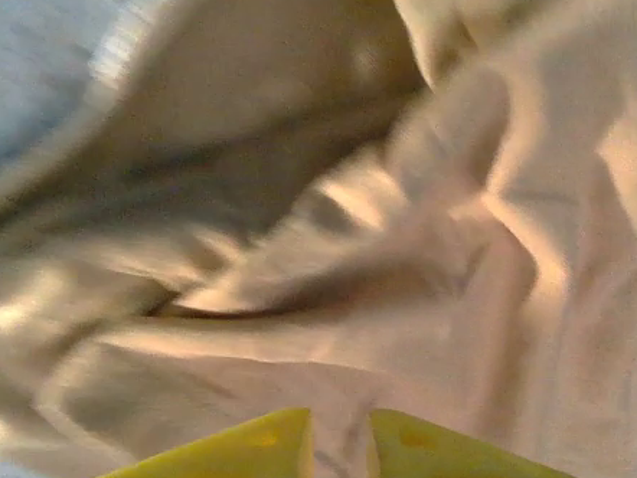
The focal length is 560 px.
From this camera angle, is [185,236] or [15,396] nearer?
[185,236]

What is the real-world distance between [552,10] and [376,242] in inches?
2.21

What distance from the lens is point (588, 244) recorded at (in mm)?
130

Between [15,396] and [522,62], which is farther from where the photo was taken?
[15,396]

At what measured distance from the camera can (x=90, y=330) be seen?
4.96 inches

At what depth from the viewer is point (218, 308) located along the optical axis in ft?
0.366

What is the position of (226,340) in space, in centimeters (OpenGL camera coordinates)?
(-1.8, -2.0, -11.1)

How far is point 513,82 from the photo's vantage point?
0.110m

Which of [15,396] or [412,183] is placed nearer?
[412,183]

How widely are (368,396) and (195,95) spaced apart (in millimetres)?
80

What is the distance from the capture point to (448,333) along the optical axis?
130 mm

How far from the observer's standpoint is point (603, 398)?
153 millimetres

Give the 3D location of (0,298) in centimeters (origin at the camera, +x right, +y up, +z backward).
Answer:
(-6.8, -1.3, -12.0)

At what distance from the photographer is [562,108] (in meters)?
0.115

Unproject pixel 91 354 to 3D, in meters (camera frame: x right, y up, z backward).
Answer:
(-0.049, -0.025, -0.123)

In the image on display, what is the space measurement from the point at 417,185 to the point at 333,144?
2.3 centimetres

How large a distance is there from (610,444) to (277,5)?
157 millimetres

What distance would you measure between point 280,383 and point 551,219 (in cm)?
7.1

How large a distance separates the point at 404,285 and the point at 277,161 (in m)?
0.039

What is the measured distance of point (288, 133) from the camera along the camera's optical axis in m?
0.123

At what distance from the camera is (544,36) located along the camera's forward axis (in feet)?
0.351
